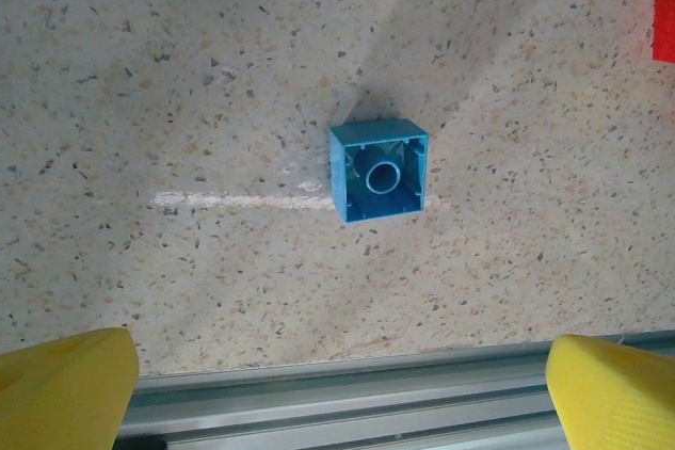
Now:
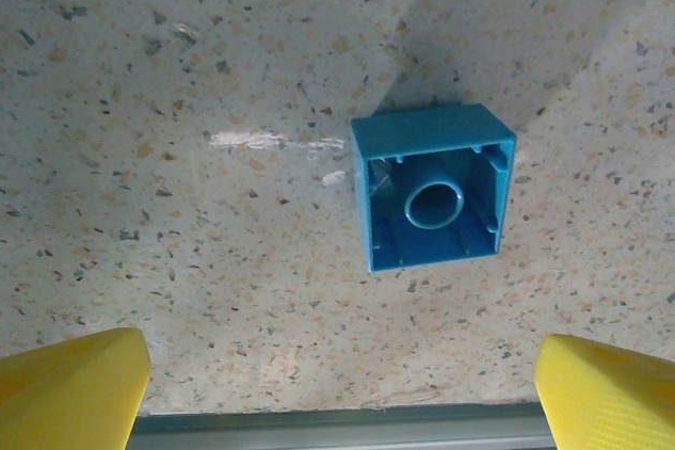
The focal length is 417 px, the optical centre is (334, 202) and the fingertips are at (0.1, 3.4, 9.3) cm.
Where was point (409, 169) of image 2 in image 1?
[366, 158]
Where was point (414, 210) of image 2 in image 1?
[370, 182]
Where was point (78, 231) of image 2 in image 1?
[134, 208]
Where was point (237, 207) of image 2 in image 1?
[250, 189]
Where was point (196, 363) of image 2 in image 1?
[205, 321]
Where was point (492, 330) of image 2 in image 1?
[424, 285]
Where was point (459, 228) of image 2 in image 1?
[398, 196]
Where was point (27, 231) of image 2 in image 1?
[96, 209]
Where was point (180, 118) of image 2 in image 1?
[219, 126]
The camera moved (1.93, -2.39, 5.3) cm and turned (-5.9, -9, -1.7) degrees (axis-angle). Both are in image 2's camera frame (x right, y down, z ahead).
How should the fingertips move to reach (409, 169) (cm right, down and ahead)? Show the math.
Match in image 1: (366, 158)
Lens distortion: small
Corrected for the turn = (366, 158) rotated by (5.9, 9, 1.7) degrees = (436, 114)
Parallax in y = 114 - 169 = -55 px
Pixels from centre = 114 - 202 = -88 px
Depth = (focal length · move down - pixels from centre · move ahead) / parallax = (417 · (-2.39) - (-88) · 5.3) / (-55) = (-996.63 - (-466.4)) / (-55) = -530.23 / (-55) = 9.6 cm
Right of the camera = (x - centre x) · depth / focal length = (409 - 334) · 9.6 / 417 = 1.7 cm
Down from the camera = (y - centre y) · depth / focal length = (169 - 202) · 9.6 / 417 = -0.8 cm
From the fingertips = (right, down, depth) - fingertips = (1.7, -0.8, 9.6) - (0.1, 3.4, 9.3) = (1.6, -4.2, 0.3) cm
Would closing now pinch that exact spot? no
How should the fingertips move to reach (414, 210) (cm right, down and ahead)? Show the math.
Match in image 1: (370, 182)
Lens distortion: small
Corrected for the turn = (370, 182) rotated by (5.9, 9, 1.7) degrees = (440, 140)
Parallax in y = 140 - 210 = -70 px
Pixels from centre = 140 - 202 = -62 px
Depth = (focal length · move down - pixels from centre · move ahead) / parallax = (417 · (-2.39) - (-62) · 5.3) / (-70) = (-996.63 - (-328.6)) / (-70) = -668.03 / (-70) = 9.5 cm
Right of the camera = (x - centre x) · depth / focal length = (414 - 334) · 9.5 / 417 = 1.8 cm
Down from the camera = (y - centre y) · depth / focal length = (210 - 202) · 9.5 / 417 = 0.2 cm
From the fingertips = (right, down, depth) - fingertips = (1.8, 0.2, 9.5) - (0.1, 3.4, 9.3) = (1.7, -3.2, 0.2) cm
Would closing now pinch that exact spot? no
